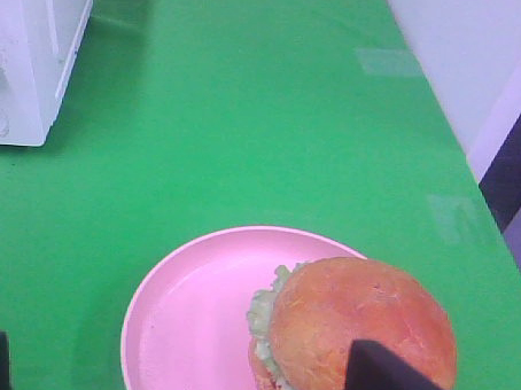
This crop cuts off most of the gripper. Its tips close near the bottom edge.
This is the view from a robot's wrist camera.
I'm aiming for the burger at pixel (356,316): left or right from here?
right
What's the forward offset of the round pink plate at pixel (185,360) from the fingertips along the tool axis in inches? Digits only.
9.0
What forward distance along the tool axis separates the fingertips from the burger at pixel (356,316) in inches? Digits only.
6.0
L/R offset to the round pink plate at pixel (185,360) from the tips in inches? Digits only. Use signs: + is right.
0.2
